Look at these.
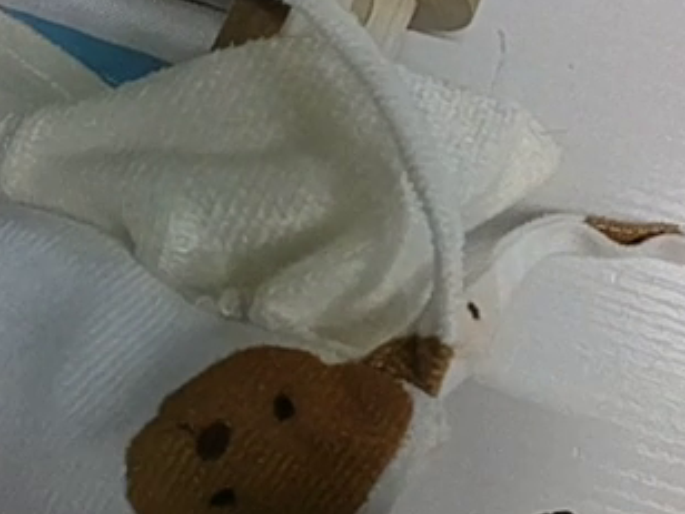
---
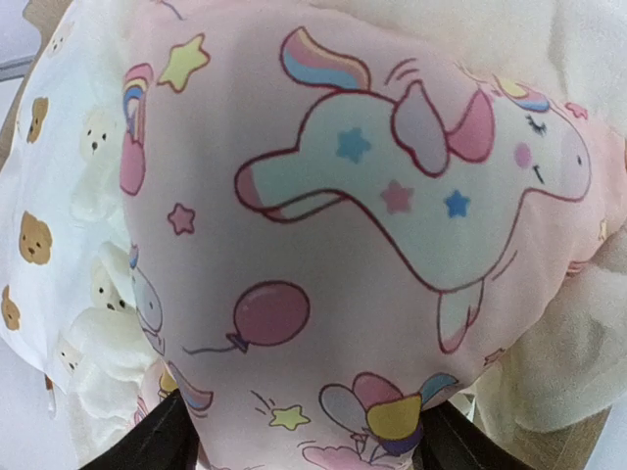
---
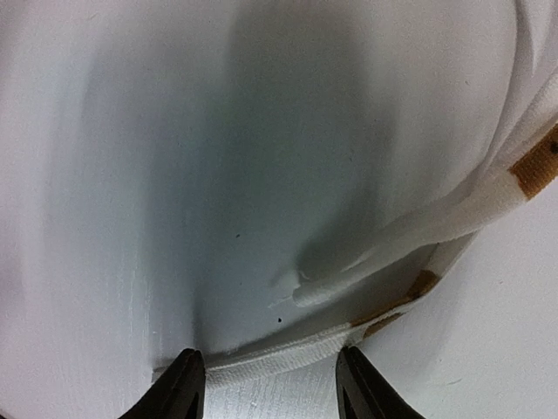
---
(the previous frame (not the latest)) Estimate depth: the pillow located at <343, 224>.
about 2.5 inches
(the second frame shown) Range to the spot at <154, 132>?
about 2.4 inches
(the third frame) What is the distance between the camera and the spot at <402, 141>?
about 3.3 inches
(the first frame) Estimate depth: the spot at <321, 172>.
about 4.5 inches
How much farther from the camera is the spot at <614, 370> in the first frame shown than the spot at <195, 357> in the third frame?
3.8 inches
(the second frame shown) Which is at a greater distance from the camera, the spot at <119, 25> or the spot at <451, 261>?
the spot at <119, 25>
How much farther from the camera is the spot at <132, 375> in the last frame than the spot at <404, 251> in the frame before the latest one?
1.5 inches
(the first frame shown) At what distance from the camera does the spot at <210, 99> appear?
about 4.7 inches
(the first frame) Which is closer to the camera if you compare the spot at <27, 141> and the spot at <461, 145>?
the spot at <27, 141>
